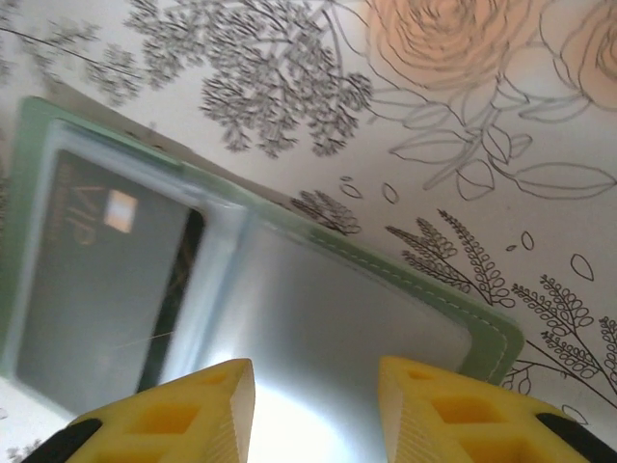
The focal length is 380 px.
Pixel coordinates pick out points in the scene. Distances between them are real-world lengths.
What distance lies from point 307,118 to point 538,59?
0.184ft

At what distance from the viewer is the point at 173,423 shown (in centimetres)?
7.2

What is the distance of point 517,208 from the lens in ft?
0.29

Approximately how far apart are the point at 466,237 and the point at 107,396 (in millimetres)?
121

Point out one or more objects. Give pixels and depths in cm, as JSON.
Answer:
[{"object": "VIP card", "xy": [96, 280], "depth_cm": 11.6}, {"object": "holder", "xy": [493, 339], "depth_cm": 9.5}]

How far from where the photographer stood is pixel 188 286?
110 millimetres

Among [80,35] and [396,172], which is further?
[80,35]

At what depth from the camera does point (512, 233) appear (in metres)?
0.09

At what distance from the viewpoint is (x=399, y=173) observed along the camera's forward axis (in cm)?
9.6

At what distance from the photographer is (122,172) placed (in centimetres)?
10.7

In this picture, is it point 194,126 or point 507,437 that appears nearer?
point 507,437

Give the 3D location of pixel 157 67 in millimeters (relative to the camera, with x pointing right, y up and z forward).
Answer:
(-46, 49, 113)

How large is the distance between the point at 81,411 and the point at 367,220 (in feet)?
0.38

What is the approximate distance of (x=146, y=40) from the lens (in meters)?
0.11

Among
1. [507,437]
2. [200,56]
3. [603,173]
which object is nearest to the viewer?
[507,437]

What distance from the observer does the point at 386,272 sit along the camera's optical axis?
10.0cm

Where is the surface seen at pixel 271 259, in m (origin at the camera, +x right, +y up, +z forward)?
(-0.011, -0.008, 0.108)

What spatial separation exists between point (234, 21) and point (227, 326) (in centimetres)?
8.9
